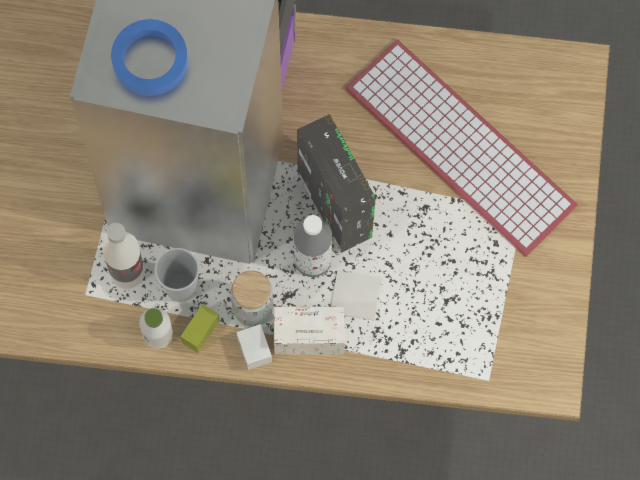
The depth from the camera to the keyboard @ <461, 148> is 12.7 ft.
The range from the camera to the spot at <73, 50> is 12.9 ft.
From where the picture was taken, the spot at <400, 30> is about 13.0 ft away.
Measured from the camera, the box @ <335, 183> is 11.9 ft away.
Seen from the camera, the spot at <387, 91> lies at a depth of 12.8 ft.
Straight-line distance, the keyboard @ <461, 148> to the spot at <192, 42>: 2.5 ft.
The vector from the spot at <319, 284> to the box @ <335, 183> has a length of 0.8 ft.
